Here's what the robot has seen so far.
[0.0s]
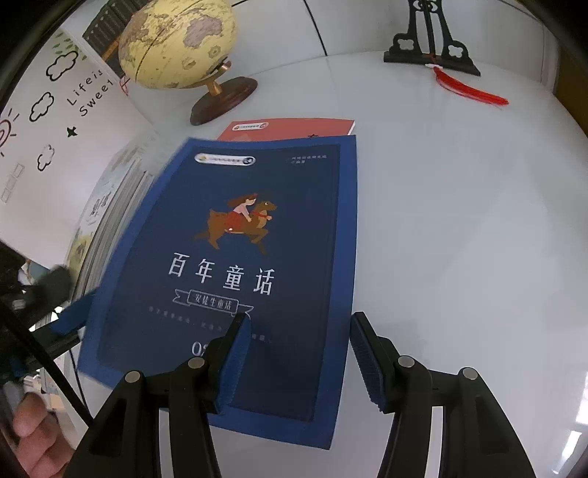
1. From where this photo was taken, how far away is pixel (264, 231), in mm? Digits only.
147
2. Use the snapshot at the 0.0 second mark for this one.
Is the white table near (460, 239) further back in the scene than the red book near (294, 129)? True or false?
False.
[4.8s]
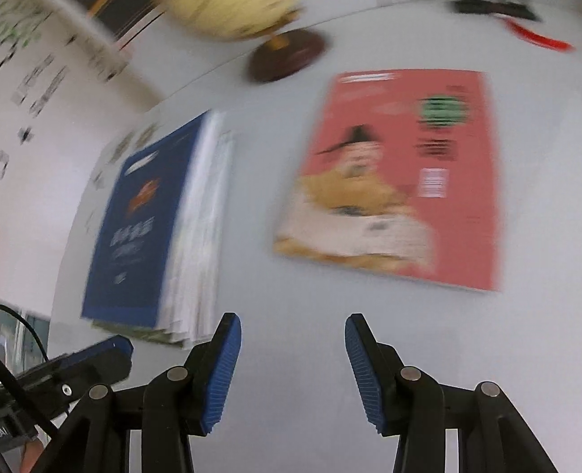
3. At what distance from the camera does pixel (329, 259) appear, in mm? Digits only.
201
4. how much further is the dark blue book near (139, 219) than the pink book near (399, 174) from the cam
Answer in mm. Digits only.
45
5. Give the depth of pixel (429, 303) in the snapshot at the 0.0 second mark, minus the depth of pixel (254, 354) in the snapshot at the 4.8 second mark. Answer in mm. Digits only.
-85
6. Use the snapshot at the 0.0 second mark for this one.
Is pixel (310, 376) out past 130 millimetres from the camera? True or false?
False.
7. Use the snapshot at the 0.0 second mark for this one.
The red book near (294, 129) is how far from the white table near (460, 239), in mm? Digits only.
180
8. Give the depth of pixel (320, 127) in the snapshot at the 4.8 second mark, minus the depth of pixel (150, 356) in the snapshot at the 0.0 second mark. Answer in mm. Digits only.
144
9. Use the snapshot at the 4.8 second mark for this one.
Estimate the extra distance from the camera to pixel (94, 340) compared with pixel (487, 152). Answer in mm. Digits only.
136
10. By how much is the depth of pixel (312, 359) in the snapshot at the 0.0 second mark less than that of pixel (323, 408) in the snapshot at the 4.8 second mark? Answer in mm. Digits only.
48
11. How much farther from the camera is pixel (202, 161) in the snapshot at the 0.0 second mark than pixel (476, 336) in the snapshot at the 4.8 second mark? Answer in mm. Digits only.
52
